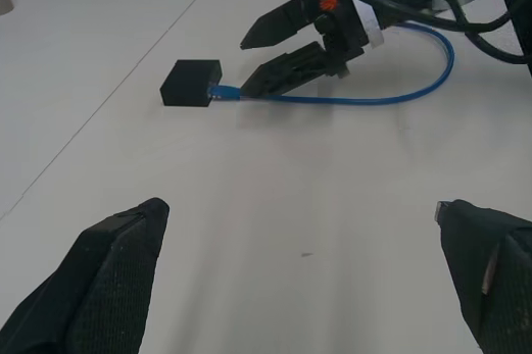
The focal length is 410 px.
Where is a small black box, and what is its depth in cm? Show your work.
Pixel: (185, 87)
Endpoints: (163, 83), (218, 83)
Size in the image = 218 - 163 = 55 px
Actual size ≈ 5.1 cm
Distance = focal length × actual size / size in the image = 410 × 5.1 / 55 = 38.0 cm
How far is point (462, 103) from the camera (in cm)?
34.3
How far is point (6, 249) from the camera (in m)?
0.269
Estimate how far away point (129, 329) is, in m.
0.076
